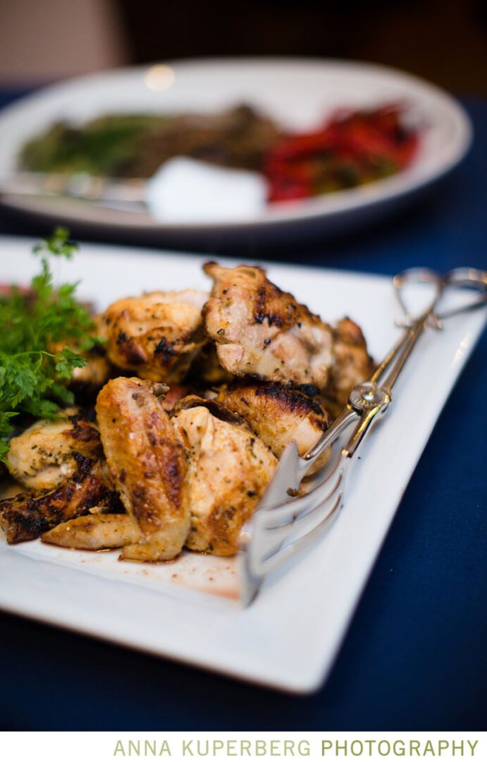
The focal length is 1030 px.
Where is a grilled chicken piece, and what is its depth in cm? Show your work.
Pixel: (144, 467)
Endpoints: (123, 377), (168, 559)
Apparent span = sqrt((168 - 123)^2 + (559 - 377)^2) = 187 px
Actual span: about 9.0 cm
Depth = focal length * actual span / apparent span = 1030 * 9.0 / 187 = 49.6 cm
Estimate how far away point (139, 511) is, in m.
0.496
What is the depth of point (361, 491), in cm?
50.1
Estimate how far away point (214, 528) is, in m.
0.497
